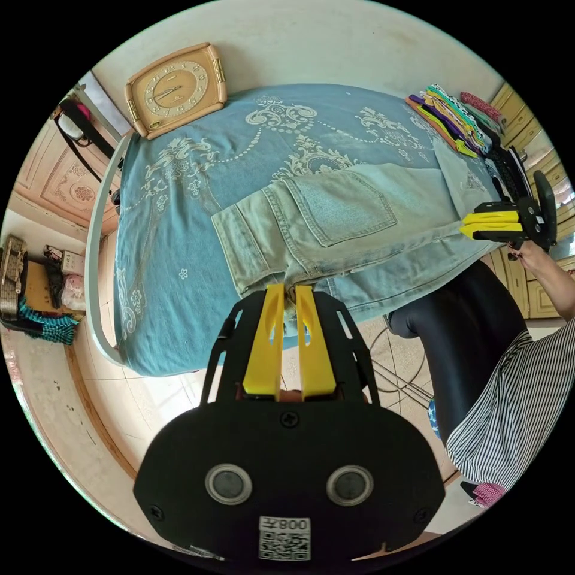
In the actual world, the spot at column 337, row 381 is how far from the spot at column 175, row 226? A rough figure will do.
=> 41 centimeters
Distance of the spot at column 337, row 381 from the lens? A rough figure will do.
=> 6 centimeters
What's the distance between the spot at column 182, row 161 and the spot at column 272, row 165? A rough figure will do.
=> 27 centimeters
